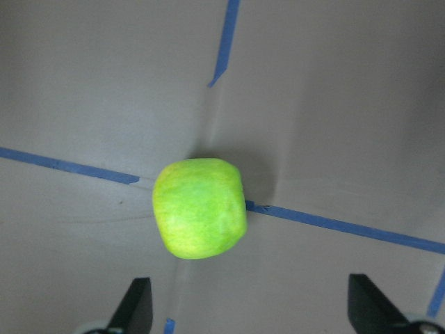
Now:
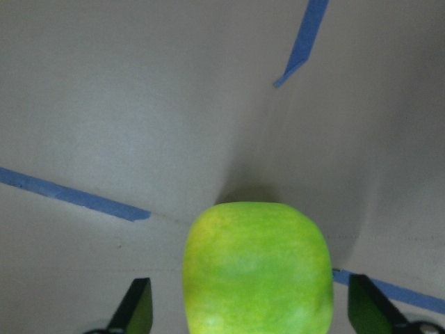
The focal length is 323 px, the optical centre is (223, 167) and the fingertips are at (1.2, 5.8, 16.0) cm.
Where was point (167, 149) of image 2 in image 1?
[146, 133]
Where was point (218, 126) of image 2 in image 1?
[177, 116]
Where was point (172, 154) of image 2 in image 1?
[149, 137]
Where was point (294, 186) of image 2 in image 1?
[230, 151]
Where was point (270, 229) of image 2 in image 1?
[201, 168]
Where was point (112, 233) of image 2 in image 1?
[115, 193]
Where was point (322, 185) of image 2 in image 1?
[248, 148]
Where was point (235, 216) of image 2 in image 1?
[182, 163]
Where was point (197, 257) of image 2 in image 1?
[159, 186]
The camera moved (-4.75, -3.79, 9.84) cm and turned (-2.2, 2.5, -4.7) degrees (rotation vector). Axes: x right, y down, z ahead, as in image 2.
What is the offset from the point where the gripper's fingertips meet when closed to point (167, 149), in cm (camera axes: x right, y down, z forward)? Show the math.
Match in image 1: (146, 133)
Lens distortion: small
With the camera's turn undone = (146, 133) rotated by (2.2, -2.5, 4.7) degrees = (134, 113)
Parallax in y = 113 − 149 = -36 px
Pixels from centre = 113 − 167 = -54 px
Depth = (focal length × move down − pixels from centre × move ahead) / parallax = (323 × (-3.79) − (-54) × 9.84) / (-36) = (-1224.17 − (-531.36)) / (-36) = -692.81 / (-36) = 19.2 cm
Right of the camera = (x − centre x) × depth / focal length = (167 − 223) × 19.2 / 323 = -3.3 cm
Down from the camera = (y − centre y) × depth / focal length = (149 − 167) × 19.2 / 323 = -1.1 cm
From the fingertips = (right, down, depth) − fingertips = (-3.3, -1.1, 19.2) − (1.2, 5.8, 16.0) = (-4.5, -6.9, 3.2) cm
If I closed now, would that point be between the fingertips? no
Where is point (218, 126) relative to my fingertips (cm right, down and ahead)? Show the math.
Match in image 1: (177, 116)
Lens distortion: small
With the camera's turn undone = (177, 116) rotated by (2.2, -2.5, 4.7) degrees = (167, 99)
Parallax in x = 167 − 218 = -51 px
Pixels from centre = 167 − 223 = -56 px
Depth = (focal length × move right − pixels from centre × move ahead) / parallax = (323 × (-4.75) − (-56) × 9.84) / (-51) = (-1534.25 − (-551.04)) / (-51) = -983.21 / (-51) = 19.3 cm
Right of the camera = (x − centre x) × depth / focal length = (218 − 223) × 19.3 / 323 = -0.3 cm
Down from the camera = (y − centre y) × depth / focal length = (126 − 167) × 19.3 / 323 = -2.4 cm
From the fingertips = (right, down, depth) − fingertips = (-0.3, -2.4, 19.3) − (1.2, 5.8, 16.0) = (-1.5, -8.2, 3.3) cm
If I closed now, would that point be between the fingertips? no
